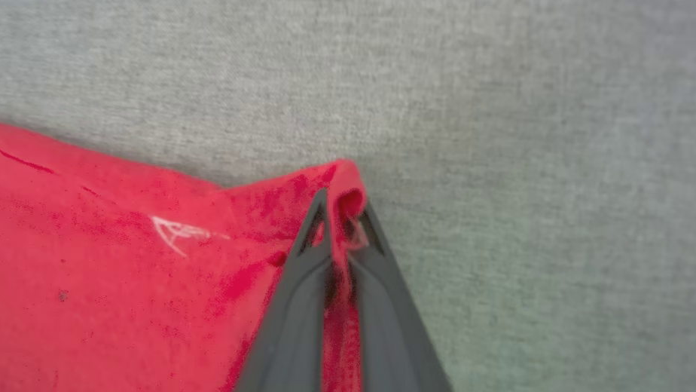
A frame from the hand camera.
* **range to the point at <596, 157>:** 10.1 cm.
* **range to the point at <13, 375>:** 11.8 cm.
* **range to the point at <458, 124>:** 10.5 cm.
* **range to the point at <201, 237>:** 11.0 cm.
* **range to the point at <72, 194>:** 11.5 cm.
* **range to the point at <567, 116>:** 10.2 cm.
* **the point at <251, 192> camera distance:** 10.7 cm.
